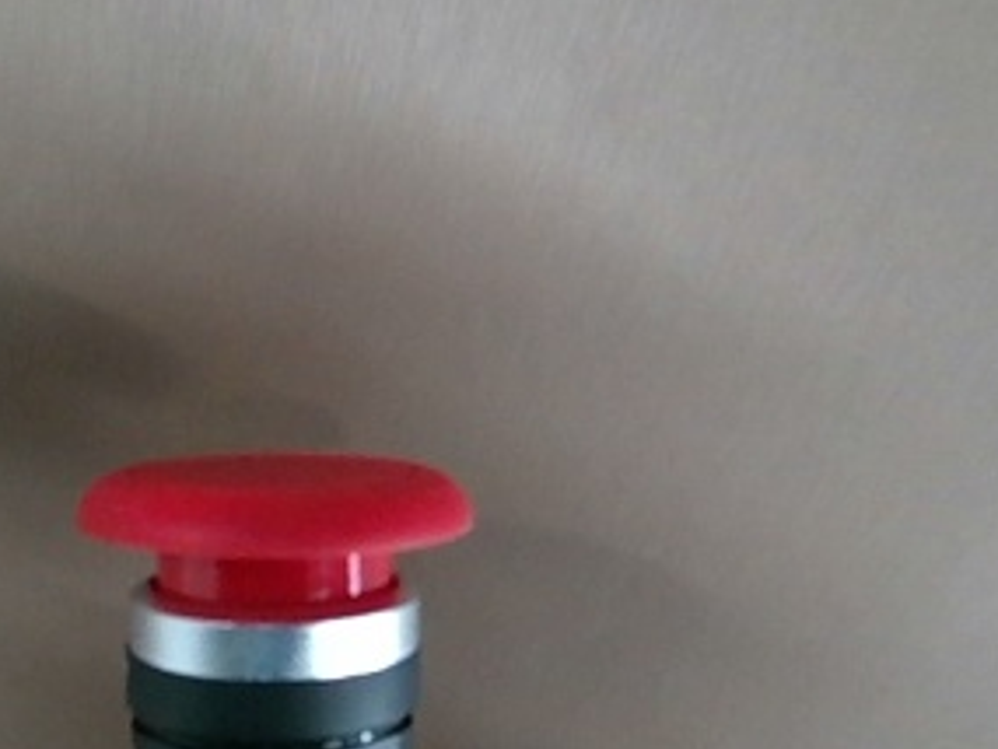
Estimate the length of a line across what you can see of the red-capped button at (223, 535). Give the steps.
True span: about 3.7 cm
Opposite edges: (89, 535), (460, 535)
Apparent span = 460 - 89 = 371 px
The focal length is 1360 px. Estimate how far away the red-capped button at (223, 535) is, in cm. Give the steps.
Depth = focal length * true span / apparent span = 1360 * 3.7 / 371 = 13.6 cm
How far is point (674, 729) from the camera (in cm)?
18.6
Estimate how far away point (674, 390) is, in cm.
17.5
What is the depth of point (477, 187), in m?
0.17
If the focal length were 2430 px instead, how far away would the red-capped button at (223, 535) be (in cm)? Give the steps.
Depth = focal length * true span / apparent span = 2430 * 3.7 / 371 = 24.2 cm
